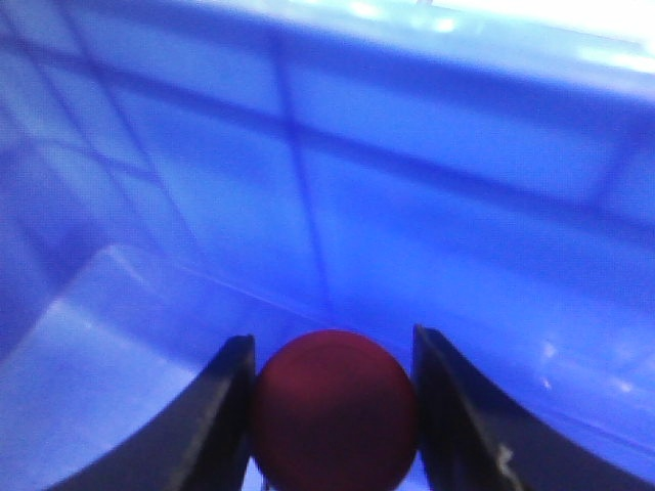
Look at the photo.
If you stretched a string from the spot at (x=313, y=129) straight to the spot at (x=98, y=100), how long would it be in m?
0.080 meters
Depth estimate for the spot at (x=190, y=58), please. Measure in m.
0.128 meters
Estimate depth: the spot at (x=98, y=100). Measure in m.
0.163 meters
Work out how much farther the spot at (x=203, y=253) lies from the camera than the spot at (x=386, y=104) does. Measure in m.
0.117 meters
What depth would a depth sensor at the camera report for the spot at (x=301, y=285) in m?
0.209 meters
